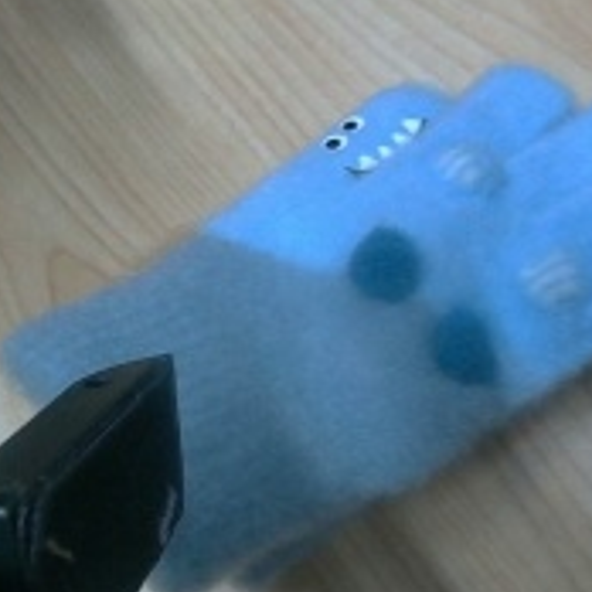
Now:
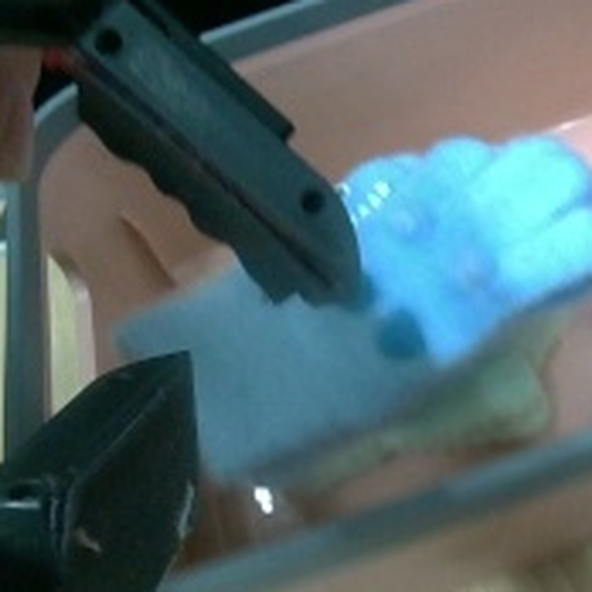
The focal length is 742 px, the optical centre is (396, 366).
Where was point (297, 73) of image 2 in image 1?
out of view
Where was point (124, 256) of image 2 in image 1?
out of view
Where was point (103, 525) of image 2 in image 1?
on the gripper
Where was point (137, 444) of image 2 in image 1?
on the gripper
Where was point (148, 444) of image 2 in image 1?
on the gripper
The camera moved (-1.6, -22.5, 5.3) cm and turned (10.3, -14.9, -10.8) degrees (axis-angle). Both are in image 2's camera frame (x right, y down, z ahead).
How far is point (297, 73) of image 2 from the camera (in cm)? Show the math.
In image 1: out of view, so can't triangulate
Depth ≈ 26.9 cm
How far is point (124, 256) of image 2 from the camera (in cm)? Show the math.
In image 1: out of view, so can't triangulate
Depth ≈ 28.3 cm
